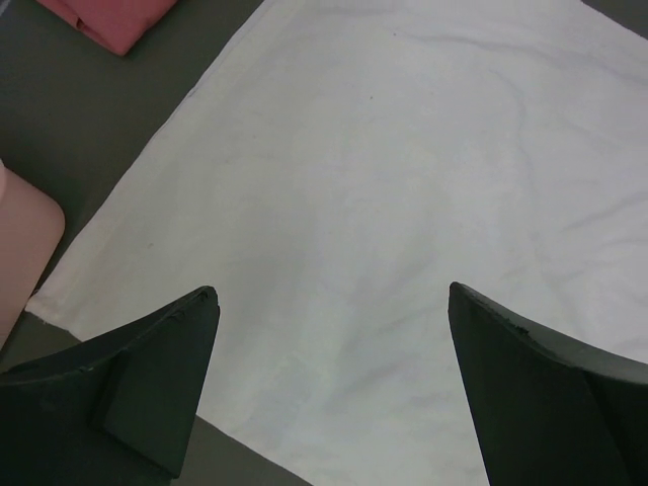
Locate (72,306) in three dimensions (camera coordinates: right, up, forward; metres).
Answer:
(-0.186, -0.045, 0.284)

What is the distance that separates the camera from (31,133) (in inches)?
12.25

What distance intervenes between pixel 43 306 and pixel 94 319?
0.04 meters

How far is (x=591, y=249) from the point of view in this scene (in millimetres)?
325

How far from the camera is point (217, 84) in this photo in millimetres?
332

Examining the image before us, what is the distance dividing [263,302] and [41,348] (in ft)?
0.52

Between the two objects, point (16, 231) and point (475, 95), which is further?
point (475, 95)

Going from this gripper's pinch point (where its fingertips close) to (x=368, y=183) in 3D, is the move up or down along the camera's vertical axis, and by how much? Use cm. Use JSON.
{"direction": "up", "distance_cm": 6.8}

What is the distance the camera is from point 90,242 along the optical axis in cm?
29.5

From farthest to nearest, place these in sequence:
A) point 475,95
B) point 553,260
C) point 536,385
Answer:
point 475,95
point 553,260
point 536,385

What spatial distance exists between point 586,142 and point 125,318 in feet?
1.34

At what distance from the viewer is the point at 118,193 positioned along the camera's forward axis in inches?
12.01

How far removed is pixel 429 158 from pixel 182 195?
203 millimetres

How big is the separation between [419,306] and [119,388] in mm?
250

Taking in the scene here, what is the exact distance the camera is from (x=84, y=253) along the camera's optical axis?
0.960 ft

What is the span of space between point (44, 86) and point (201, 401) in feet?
0.93

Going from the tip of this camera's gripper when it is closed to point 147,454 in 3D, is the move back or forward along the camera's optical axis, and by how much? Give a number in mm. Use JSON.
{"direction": "back", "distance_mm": 56}

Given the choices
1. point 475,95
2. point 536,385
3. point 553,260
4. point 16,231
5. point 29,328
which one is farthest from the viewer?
point 475,95

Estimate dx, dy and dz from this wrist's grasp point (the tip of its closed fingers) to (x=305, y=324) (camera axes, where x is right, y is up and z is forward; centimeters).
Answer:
(-1.9, -4.1, 14.5)

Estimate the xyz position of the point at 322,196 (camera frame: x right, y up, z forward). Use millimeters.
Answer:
(-5, 37, 317)

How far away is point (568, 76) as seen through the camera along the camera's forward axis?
14.20 inches

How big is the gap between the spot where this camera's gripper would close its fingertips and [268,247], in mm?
163

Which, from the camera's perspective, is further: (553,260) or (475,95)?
(475,95)

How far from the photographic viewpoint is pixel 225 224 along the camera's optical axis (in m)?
0.31

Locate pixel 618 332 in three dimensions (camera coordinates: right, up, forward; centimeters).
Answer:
(23.0, -7.1, 31.1)

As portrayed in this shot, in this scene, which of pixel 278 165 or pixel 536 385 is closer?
pixel 536 385

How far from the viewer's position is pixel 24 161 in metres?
0.30
